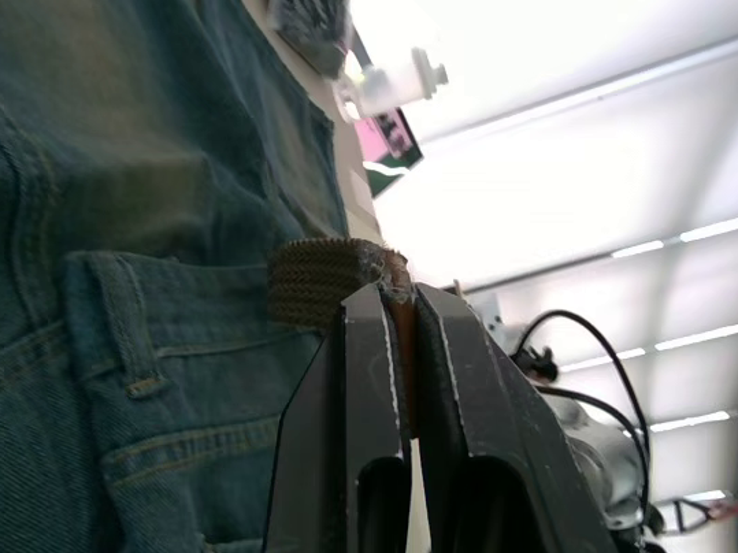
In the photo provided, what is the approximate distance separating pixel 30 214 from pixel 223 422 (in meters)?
0.101

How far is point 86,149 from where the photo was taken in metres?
0.197

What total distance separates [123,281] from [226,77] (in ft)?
0.592

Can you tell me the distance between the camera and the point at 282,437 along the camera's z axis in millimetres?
65

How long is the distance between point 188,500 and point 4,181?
0.115 meters

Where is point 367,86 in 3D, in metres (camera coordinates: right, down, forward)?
(-0.003, -0.275, 0.780)

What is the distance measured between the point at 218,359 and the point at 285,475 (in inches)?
6.67

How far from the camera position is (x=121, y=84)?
23.9 centimetres

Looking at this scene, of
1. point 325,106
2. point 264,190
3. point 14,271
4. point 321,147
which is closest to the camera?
point 14,271

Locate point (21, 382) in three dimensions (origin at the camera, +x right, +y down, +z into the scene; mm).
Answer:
(-95, 29, 143)

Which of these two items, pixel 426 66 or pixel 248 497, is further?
pixel 426 66

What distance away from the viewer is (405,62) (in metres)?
0.781

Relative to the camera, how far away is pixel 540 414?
0.069m

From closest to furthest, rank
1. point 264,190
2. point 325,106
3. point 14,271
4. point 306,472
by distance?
point 306,472 → point 14,271 → point 264,190 → point 325,106

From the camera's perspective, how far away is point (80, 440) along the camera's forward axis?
0.505 feet

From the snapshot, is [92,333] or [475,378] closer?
[475,378]

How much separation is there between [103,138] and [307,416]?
0.189 m

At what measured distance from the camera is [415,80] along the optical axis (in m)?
0.762

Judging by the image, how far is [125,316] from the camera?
17.6 cm

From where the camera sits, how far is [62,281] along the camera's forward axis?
165 millimetres

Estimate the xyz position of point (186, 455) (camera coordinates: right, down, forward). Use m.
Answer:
(-0.062, 0.061, 0.182)

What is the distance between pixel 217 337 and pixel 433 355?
0.553 ft
